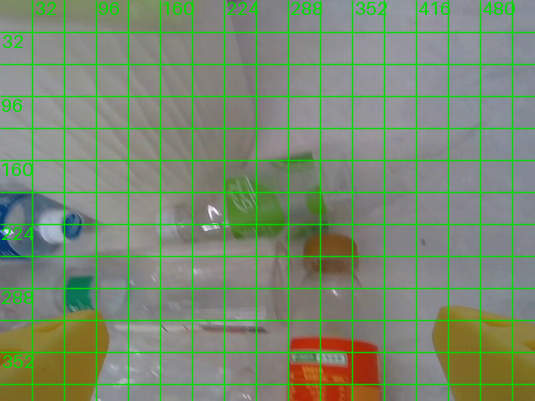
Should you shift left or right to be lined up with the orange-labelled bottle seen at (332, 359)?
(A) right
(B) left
A

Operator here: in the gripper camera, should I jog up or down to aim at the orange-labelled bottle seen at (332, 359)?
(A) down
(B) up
A

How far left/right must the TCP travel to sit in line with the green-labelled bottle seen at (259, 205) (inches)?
left: 0.2in

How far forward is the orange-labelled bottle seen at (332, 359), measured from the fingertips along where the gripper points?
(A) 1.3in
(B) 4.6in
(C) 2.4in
C

